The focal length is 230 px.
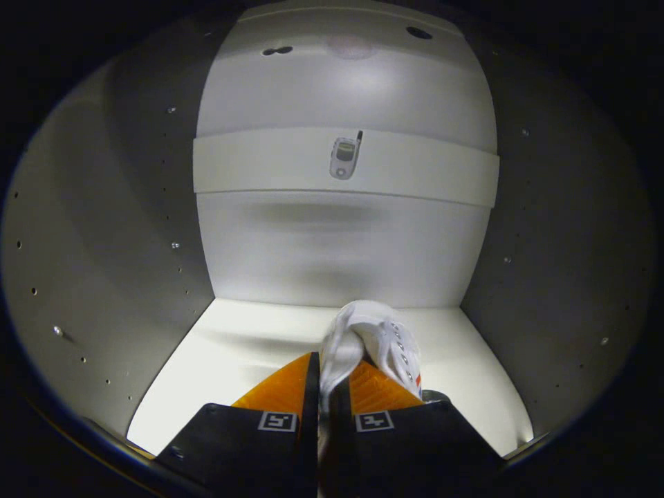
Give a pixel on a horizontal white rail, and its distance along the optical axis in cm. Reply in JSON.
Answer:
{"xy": [272, 162], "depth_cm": 21.1}

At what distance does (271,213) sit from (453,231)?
20.9cm

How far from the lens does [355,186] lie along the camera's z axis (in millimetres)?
221

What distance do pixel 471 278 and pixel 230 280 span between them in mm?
328

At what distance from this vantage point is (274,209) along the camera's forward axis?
0.761 feet

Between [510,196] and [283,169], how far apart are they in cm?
25.8

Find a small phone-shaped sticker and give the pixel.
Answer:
[345, 155]

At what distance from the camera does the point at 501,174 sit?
0.206 meters

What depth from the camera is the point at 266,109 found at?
18.8cm

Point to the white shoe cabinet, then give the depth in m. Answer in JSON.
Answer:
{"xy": [340, 255], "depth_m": 0.255}

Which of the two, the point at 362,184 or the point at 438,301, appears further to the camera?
the point at 438,301

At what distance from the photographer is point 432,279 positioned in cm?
27.1

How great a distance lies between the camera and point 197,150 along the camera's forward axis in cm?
20.0

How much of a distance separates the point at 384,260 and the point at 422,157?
0.140 m

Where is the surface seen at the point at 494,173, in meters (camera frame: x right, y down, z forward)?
(0.197, -0.108, 0.209)

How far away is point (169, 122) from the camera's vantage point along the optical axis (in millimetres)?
144

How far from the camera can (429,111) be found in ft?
0.616

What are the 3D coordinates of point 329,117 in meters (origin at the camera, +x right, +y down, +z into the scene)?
(-0.002, -0.153, 0.195)

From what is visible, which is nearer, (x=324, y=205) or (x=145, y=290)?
(x=145, y=290)
